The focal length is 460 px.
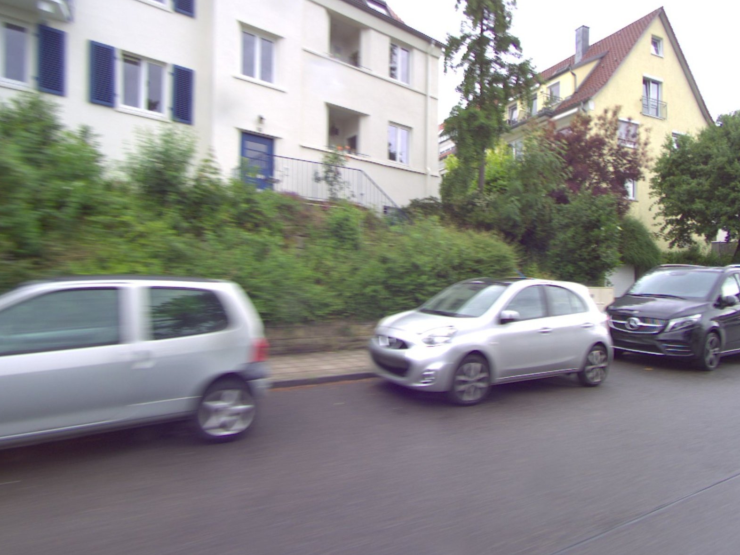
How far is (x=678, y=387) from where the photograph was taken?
6.55m

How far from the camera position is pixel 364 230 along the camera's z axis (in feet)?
38.0

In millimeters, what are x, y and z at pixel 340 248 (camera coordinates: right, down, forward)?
(-626, -598, 9768)

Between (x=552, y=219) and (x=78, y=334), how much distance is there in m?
13.2

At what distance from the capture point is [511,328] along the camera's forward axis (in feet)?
19.7

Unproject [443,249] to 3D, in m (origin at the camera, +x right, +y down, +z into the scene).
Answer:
(1.62, -0.60, 10.21)

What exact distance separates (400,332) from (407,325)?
0.44 feet

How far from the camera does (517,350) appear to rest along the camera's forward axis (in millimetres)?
6031

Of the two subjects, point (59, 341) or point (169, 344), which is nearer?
point (59, 341)

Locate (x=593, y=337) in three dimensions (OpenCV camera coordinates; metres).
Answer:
(3.47, 0.90, 7.26)

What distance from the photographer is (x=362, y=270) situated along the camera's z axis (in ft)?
29.8

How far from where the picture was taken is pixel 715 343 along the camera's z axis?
8.75m

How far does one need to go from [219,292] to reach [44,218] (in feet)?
17.1

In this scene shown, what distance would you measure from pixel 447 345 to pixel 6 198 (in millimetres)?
6688

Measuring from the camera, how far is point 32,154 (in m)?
8.16

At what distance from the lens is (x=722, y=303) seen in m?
8.86

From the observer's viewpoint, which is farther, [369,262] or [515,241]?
[515,241]

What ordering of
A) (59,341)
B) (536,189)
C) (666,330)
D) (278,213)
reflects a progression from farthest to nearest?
(536,189) > (278,213) > (666,330) > (59,341)

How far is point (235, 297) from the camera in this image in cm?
432

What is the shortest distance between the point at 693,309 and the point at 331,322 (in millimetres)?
6544

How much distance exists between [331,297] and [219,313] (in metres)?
4.56

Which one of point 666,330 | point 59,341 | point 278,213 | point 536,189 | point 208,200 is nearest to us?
point 59,341

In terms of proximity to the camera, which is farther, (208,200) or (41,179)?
(208,200)
